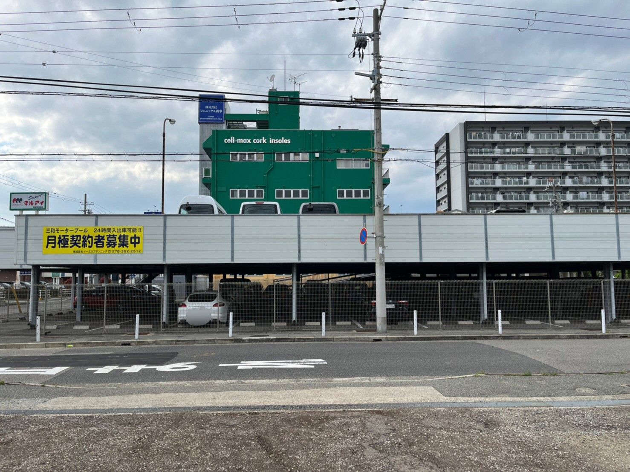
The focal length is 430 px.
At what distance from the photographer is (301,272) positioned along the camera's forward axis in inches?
1066

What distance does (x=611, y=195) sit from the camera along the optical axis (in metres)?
64.8

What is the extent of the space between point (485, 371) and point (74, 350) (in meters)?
11.5

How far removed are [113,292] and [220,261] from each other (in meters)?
4.44

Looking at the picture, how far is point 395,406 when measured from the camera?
6.38 m

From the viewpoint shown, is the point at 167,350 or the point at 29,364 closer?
the point at 29,364

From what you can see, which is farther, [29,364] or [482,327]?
[482,327]

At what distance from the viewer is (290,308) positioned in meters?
17.7

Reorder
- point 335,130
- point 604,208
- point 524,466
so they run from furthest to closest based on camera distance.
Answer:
point 604,208 > point 335,130 > point 524,466

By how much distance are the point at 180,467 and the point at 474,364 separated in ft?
23.6

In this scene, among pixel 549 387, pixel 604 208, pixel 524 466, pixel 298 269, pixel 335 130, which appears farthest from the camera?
pixel 604 208

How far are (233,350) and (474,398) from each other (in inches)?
292

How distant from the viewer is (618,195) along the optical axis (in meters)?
63.6

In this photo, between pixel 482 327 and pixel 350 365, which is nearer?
pixel 350 365

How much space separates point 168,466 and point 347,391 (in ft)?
11.8

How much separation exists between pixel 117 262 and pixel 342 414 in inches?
580

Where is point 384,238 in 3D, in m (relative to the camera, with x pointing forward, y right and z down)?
(17.72, 2.86, 0.11)

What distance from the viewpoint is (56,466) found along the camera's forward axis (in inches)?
172

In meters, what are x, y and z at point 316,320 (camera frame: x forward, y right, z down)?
(16.83, 0.07, 3.31)

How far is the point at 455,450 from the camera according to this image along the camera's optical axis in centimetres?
466

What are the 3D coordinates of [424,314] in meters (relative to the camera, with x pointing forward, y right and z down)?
(17.25, 4.38, 3.14)

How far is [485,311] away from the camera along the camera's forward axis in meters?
18.0

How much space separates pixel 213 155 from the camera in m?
38.8
